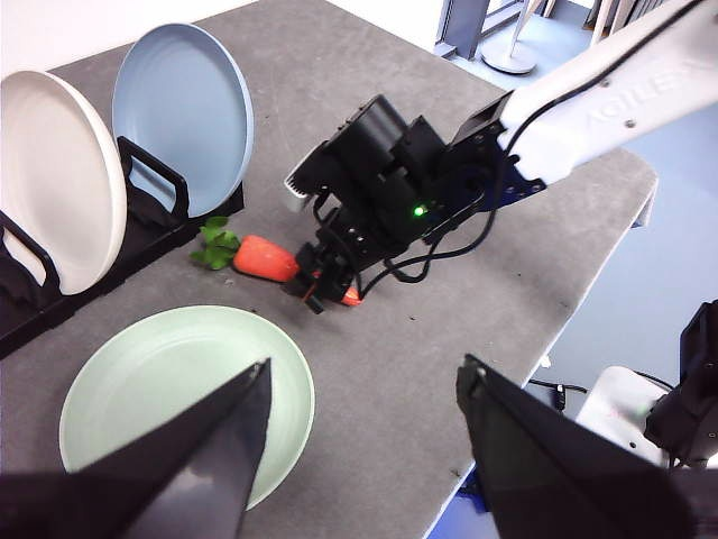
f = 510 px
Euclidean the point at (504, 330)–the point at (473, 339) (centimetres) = 3.8
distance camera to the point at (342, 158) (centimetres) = 37.1
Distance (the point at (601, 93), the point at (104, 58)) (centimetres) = 74.1
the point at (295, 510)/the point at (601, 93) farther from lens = point at (295, 510)
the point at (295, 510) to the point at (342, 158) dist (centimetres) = 27.7
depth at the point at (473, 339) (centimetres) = 53.4
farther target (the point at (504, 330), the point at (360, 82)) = point at (360, 82)
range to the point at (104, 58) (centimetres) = 77.2
